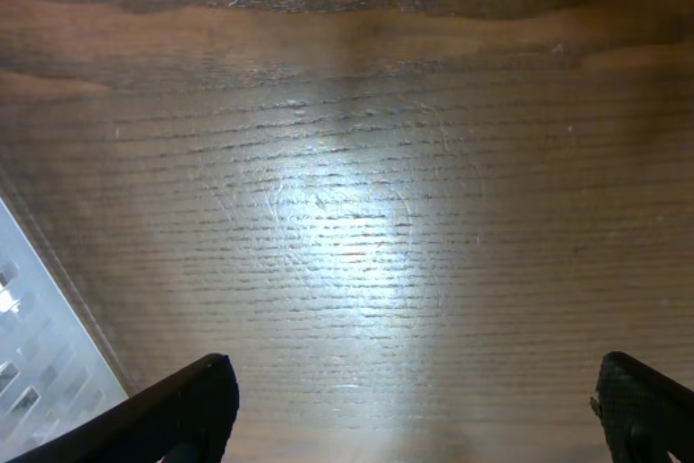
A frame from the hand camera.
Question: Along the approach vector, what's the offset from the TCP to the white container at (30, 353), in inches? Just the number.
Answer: 1.8

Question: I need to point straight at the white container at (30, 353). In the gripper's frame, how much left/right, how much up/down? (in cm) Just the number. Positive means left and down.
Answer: 13.5, 3.1

